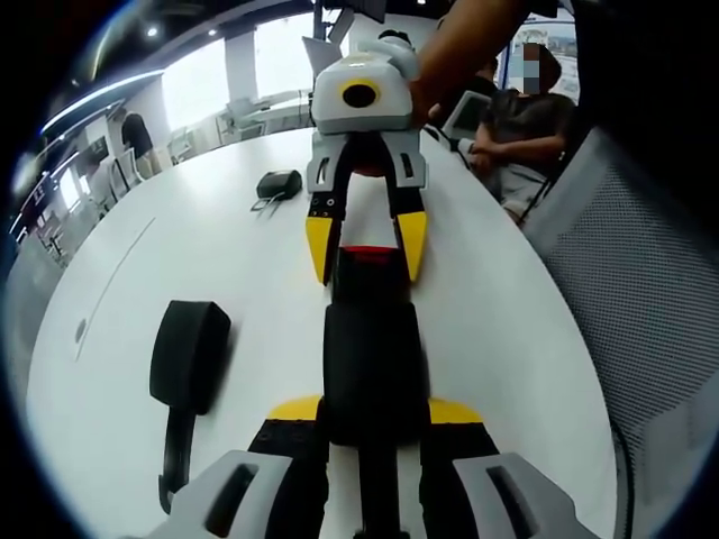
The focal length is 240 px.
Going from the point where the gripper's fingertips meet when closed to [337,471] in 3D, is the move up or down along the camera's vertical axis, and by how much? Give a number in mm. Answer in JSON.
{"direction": "down", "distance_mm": 34}

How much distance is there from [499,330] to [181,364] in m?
0.204

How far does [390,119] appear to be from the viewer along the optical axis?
6.06 inches

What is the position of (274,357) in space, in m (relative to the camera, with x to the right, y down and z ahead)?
(-0.059, 0.043, 0.135)

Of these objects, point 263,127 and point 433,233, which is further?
point 263,127

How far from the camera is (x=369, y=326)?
12.1 centimetres

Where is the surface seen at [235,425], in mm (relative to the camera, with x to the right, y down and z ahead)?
(-78, 79, 105)

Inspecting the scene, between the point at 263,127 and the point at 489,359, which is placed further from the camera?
the point at 263,127

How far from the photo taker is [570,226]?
0.179 meters

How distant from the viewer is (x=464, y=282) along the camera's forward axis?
17.5cm

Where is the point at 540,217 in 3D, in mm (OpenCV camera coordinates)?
(196, -81, 214)

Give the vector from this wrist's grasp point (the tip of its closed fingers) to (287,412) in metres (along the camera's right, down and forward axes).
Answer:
(-0.038, -0.007, -0.031)

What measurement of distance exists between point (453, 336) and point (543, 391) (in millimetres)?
77

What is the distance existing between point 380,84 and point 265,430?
0.211 meters

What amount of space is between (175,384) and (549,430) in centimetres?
22.8

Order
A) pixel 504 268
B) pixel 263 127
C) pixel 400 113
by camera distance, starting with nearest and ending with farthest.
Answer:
pixel 400 113 < pixel 504 268 < pixel 263 127

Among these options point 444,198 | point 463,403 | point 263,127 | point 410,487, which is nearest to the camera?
point 410,487

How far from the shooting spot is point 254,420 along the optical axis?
108mm

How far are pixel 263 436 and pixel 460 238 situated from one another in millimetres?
213

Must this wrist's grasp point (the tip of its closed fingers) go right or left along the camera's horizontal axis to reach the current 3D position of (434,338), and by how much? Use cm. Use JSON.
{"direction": "right", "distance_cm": 3.7}

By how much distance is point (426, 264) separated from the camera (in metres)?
0.187

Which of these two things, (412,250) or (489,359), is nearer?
(489,359)

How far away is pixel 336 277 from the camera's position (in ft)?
0.492

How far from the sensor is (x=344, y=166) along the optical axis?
183 mm

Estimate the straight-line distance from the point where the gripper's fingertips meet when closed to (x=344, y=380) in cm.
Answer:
2.7

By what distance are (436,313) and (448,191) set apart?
7.53 inches

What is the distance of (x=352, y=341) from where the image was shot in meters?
0.113
